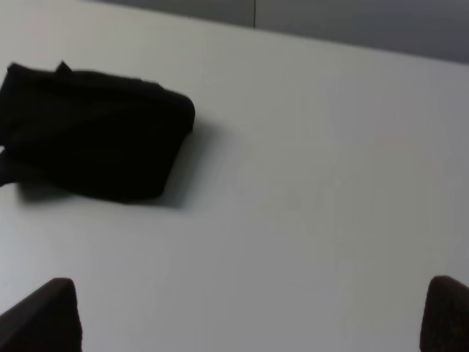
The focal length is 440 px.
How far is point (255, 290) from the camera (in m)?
0.39
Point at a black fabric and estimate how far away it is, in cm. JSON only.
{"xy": [97, 135], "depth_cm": 45.6}
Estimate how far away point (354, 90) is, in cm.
53.5
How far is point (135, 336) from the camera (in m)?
0.37
